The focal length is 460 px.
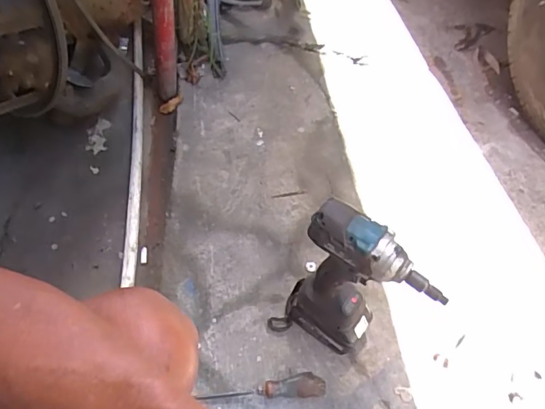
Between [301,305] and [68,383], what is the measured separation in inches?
17.47

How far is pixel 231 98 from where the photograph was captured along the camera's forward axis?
0.992 metres

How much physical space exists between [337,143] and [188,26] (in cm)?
40.8

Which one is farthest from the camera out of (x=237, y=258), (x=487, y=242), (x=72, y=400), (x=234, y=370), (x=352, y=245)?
(x=487, y=242)

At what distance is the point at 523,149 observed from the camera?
1.029m

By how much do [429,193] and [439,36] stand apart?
531mm

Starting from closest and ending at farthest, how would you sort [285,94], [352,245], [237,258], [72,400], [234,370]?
[72,400] < [352,245] < [234,370] < [237,258] < [285,94]

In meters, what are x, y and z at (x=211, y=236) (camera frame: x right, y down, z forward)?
(-0.106, 0.055, 0.800)

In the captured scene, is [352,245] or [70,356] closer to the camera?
[70,356]

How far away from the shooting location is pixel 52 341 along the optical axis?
0.937 feet

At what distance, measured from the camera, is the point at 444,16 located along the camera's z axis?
1283 mm

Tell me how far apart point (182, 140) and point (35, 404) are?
685 millimetres

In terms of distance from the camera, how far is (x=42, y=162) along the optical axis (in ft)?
2.816

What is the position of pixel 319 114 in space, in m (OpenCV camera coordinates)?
(0.101, -0.194, 1.000)

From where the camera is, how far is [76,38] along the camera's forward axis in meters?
0.906

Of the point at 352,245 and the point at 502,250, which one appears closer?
the point at 352,245

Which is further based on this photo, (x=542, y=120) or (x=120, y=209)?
(x=542, y=120)

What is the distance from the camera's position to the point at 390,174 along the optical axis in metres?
0.984

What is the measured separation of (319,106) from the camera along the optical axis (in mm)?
1011

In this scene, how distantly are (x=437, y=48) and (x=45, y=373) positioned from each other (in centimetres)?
121.1

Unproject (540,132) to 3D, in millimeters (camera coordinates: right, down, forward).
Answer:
(588, -159, 1029)

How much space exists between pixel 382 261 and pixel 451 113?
2.165 feet

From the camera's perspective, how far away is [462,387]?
2.239ft
